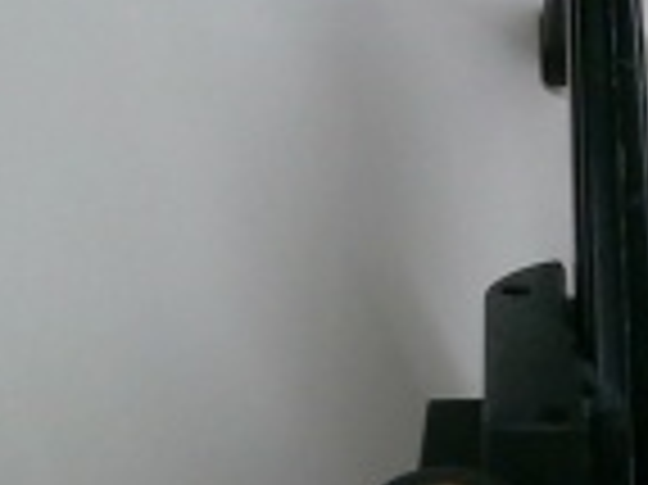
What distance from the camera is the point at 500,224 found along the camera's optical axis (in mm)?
188

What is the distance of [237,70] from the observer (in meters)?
0.184

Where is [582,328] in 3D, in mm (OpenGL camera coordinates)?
(25, -8, -92)

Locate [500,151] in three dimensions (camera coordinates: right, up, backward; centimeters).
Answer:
(3.5, 1.8, -19.5)

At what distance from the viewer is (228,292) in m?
0.167

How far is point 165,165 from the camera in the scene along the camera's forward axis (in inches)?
6.78

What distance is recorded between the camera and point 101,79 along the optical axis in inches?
6.90

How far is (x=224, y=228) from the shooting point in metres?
0.171

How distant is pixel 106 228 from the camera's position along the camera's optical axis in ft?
0.525

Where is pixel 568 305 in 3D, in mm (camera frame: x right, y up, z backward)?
(26, -7, -101)

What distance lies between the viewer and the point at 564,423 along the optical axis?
7.7cm

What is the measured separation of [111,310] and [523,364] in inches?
3.18

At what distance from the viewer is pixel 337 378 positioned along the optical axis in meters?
0.166
